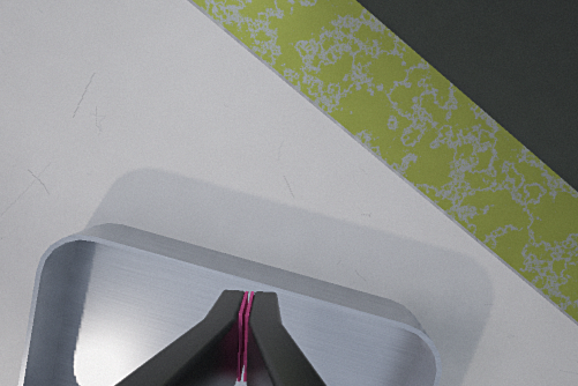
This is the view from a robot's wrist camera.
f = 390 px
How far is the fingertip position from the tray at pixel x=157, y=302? The gap between the jaw tips and the tray is about 5.8 inches.
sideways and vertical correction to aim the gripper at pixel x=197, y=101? Depth aside, aligning with pixel x=197, y=101 needs a move of 1.6 inches left and 3.3 inches up.
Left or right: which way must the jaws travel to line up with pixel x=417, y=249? To bring the tool in line with pixel x=417, y=249, nudge it right.
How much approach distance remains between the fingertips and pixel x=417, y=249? Depth-wise, along the approach, pixel x=417, y=249 lies in front of the fingers by 4.6 inches.
